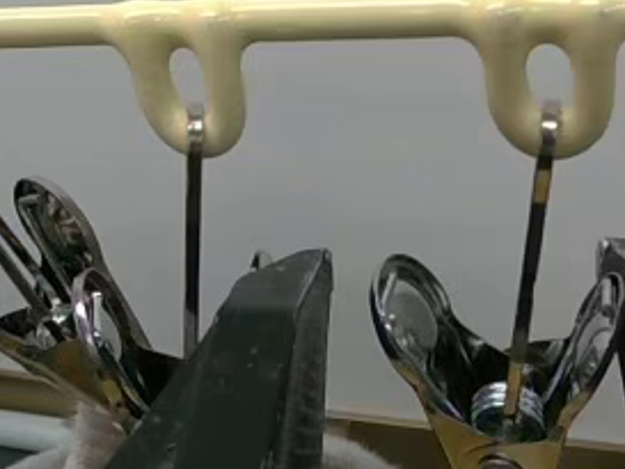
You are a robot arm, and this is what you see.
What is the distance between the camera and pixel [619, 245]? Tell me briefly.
Pixel [619, 245] appears at a camera distance of 3.9 inches.
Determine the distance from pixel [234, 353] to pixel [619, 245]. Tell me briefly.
Between pixel [234, 353] and pixel [619, 245], the distance is 1.9 inches.
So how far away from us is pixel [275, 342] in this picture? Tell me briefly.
The depth of pixel [275, 342] is 3.1 inches.
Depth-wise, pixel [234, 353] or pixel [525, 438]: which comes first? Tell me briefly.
Comparing pixel [234, 353] and pixel [525, 438], the smaller distance from the camera belongs to pixel [234, 353].
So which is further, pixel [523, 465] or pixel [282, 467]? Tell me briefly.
Between pixel [523, 465] and pixel [282, 467], the greater distance from the camera belongs to pixel [523, 465].
